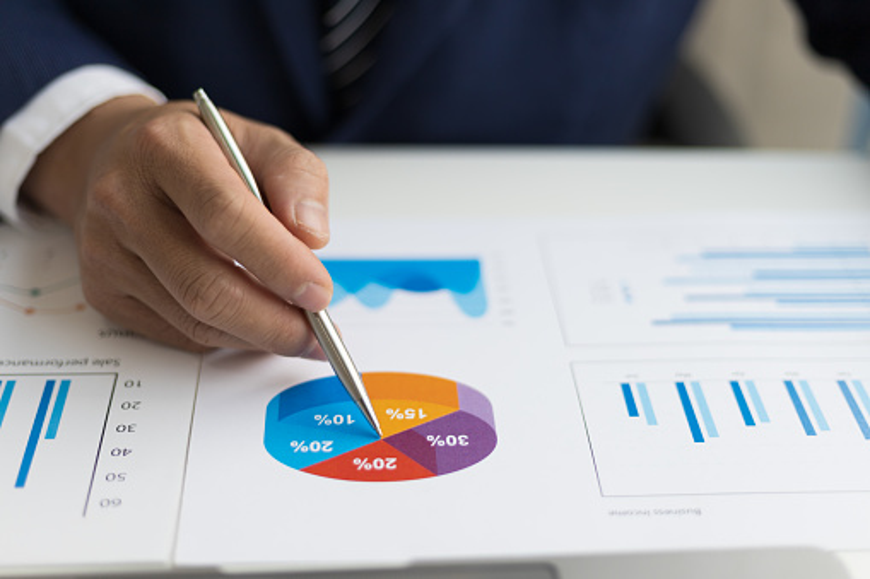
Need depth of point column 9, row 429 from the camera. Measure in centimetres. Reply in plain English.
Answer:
Point column 9, row 429 has a depth from the camera of 42.2 centimetres.
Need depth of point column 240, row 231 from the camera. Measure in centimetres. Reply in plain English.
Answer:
Point column 240, row 231 has a depth from the camera of 41.8 centimetres.
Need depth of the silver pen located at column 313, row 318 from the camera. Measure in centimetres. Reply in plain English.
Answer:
The silver pen located at column 313, row 318 has a depth from the camera of 43.7 centimetres.
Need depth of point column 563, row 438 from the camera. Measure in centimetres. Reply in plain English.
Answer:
Point column 563, row 438 has a depth from the camera of 42.8 centimetres.
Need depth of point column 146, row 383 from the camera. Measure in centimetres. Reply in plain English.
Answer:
Point column 146, row 383 has a depth from the camera of 44.2 centimetres.
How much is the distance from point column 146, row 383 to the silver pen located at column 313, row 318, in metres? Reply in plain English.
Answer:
In the real scene, point column 146, row 383 and the silver pen located at column 313, row 318 are separated by 0.061 metres, point to point.
